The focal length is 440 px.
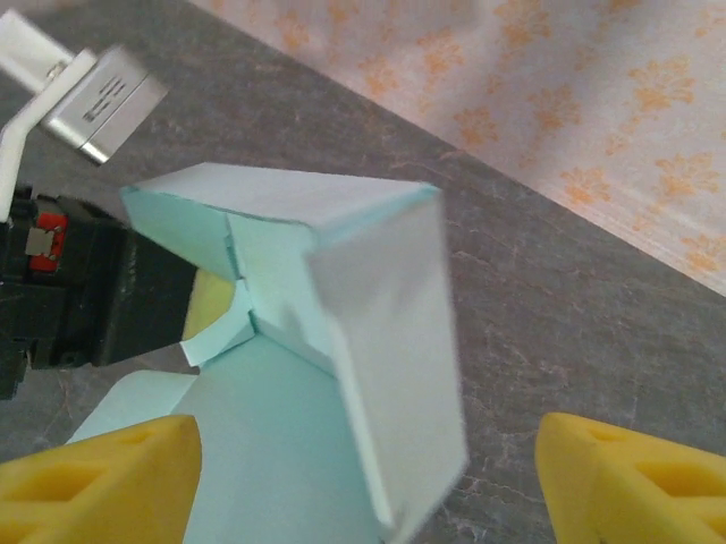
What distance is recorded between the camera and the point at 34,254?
147 millimetres

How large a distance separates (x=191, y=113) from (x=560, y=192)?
441 mm

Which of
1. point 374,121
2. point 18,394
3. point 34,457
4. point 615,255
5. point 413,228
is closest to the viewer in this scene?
point 34,457

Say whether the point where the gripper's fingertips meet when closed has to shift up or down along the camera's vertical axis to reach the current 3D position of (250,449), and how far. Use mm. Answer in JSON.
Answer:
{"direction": "down", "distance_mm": 47}

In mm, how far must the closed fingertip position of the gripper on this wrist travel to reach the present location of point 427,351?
35

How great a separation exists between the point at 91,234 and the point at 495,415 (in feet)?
1.017

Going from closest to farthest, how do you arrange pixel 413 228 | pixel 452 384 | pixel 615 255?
1. pixel 413 228
2. pixel 452 384
3. pixel 615 255

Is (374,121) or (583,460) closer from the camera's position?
(583,460)

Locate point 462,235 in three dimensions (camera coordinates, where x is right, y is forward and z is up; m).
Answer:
(0.100, 0.469, 0.035)

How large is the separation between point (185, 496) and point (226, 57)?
0.624m

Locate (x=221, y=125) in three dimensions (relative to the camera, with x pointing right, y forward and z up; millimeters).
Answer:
(-168, 510, 165)

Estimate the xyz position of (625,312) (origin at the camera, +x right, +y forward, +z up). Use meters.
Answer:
(0.259, 0.443, -0.044)

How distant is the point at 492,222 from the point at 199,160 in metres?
0.324

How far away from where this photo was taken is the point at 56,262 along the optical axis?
0.154 m

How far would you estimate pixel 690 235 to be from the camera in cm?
46.4

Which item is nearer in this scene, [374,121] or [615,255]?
[615,255]

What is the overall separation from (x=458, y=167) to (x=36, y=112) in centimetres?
44.9

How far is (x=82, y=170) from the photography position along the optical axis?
0.435 meters

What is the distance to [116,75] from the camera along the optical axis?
6.47 inches

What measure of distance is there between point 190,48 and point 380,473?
0.639m

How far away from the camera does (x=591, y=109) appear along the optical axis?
0.445 meters

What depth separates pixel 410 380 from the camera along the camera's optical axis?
4.69 inches

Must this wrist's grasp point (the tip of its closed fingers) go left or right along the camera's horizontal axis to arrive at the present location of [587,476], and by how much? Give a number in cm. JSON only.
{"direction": "right", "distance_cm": 3.7}

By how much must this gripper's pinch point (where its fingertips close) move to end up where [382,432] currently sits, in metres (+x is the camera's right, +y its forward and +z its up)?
(0.004, 0.022, -0.008)

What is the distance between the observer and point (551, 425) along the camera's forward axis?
0.087 meters

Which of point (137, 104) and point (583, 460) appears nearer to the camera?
point (583, 460)

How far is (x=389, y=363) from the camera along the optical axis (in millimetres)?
112
